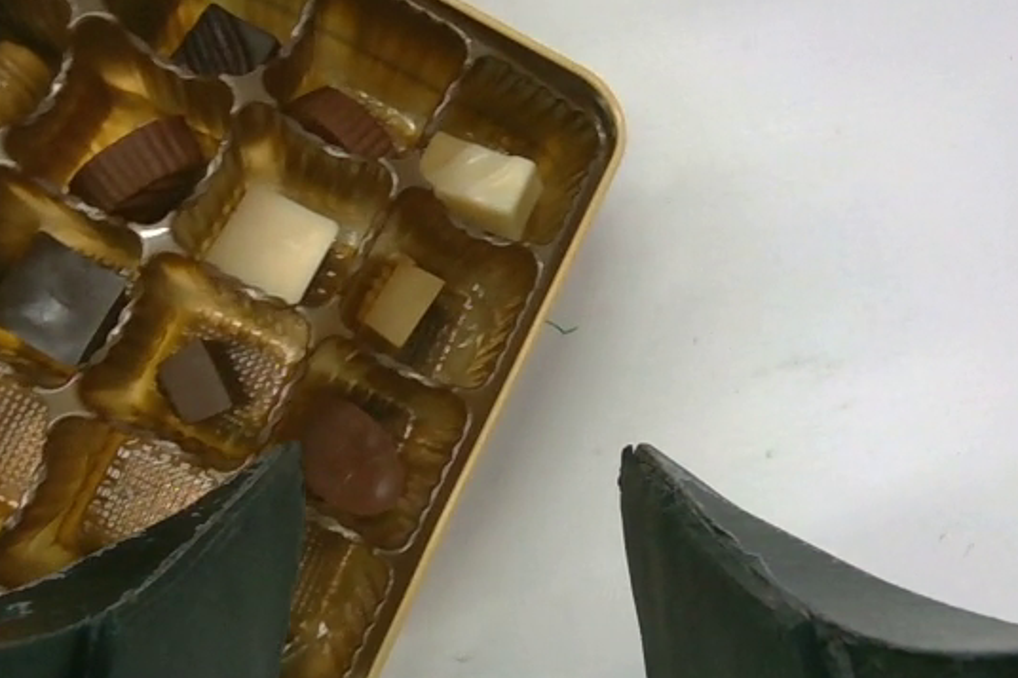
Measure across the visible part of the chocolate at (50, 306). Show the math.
True size ≈ 2.6 cm
Edge pixels: (30, 344), (80, 254)
Apparent size = sqrt((80 - 30)^2 + (344 - 254)^2) = 103 px
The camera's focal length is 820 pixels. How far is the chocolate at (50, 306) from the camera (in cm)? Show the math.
Distance = focal length * true size / apparent size = 820 * 2.6 / 103 = 20.7 cm
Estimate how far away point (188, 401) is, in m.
0.21
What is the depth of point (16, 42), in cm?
21.8
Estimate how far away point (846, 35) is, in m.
0.29
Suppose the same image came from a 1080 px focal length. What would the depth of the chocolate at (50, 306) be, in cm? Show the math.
Distance = focal length * true size / apparent size = 1080 * 2.6 / 103 = 27.3 cm
